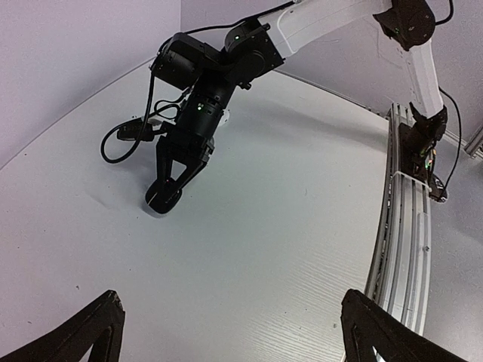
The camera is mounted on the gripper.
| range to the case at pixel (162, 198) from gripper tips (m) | 0.286 |
